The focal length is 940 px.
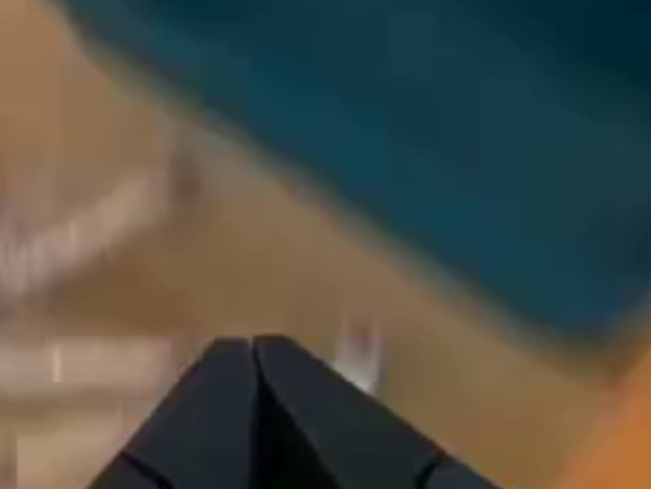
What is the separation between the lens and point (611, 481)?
28.4 centimetres

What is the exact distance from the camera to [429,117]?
34.3 cm

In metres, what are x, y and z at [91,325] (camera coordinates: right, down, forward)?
(-0.079, 0.027, 0.309)

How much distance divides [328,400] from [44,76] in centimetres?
30.4

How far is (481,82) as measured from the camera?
34.9cm

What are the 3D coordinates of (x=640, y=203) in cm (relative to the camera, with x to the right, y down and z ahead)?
(10.0, -1.4, 32.4)

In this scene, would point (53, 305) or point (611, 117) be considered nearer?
point (53, 305)

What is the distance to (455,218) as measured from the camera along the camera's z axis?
0.867 ft

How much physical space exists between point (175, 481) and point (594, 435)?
0.793 ft

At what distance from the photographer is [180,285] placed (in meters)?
0.316

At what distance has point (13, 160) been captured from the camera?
34.1cm

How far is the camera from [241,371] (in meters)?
0.094

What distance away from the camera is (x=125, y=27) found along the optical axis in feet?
1.022

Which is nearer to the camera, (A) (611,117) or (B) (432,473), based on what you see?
(B) (432,473)

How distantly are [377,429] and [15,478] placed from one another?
23.4 cm

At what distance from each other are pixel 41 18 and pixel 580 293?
9.43 inches

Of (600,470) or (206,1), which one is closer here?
(600,470)

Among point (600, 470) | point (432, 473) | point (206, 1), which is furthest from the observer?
point (206, 1)

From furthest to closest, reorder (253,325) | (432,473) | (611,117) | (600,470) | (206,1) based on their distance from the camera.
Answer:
(206,1) > (611,117) > (253,325) > (600,470) > (432,473)

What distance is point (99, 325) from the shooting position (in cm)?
30.9

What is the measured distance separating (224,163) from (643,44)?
15.5cm

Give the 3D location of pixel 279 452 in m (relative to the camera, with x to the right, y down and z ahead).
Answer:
(-0.005, 0.019, 0.087)

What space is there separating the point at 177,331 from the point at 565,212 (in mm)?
133
